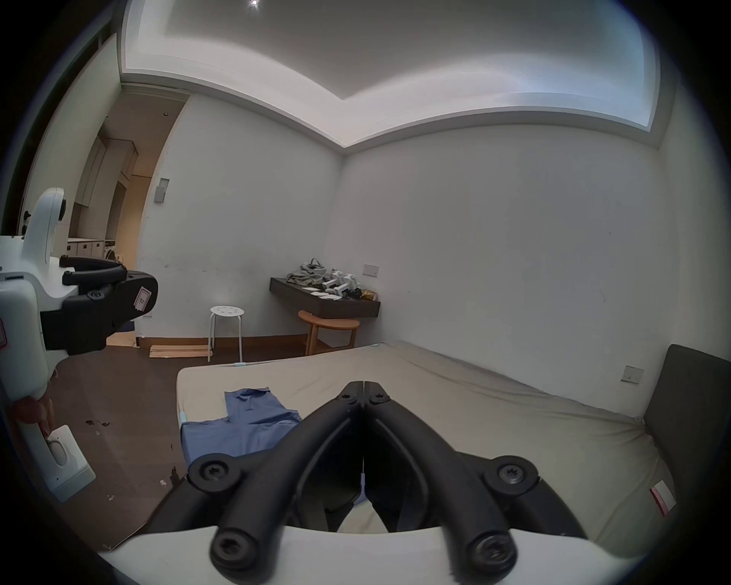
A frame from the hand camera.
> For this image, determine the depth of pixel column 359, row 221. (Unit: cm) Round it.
205 centimetres
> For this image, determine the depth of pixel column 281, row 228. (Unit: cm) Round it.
198 centimetres
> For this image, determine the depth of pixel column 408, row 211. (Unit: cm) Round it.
169 centimetres
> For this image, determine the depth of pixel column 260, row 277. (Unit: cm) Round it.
194 centimetres
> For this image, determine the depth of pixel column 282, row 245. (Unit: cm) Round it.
203 centimetres
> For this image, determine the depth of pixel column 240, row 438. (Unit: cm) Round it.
42 centimetres
